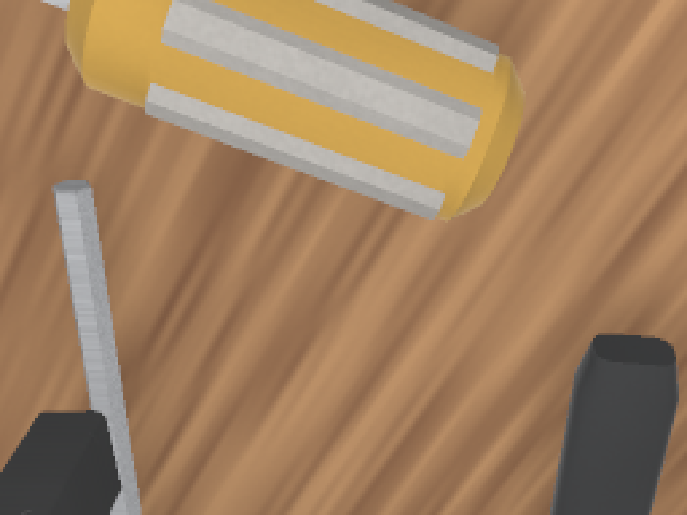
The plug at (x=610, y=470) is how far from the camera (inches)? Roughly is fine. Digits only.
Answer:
5
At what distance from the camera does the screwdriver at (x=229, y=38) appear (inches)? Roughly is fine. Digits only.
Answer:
4
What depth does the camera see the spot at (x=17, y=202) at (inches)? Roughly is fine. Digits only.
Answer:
5
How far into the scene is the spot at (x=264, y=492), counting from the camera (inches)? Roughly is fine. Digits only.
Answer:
6
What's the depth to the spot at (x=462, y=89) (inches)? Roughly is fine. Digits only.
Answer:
4
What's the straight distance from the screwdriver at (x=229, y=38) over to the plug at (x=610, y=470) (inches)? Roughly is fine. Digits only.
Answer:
3
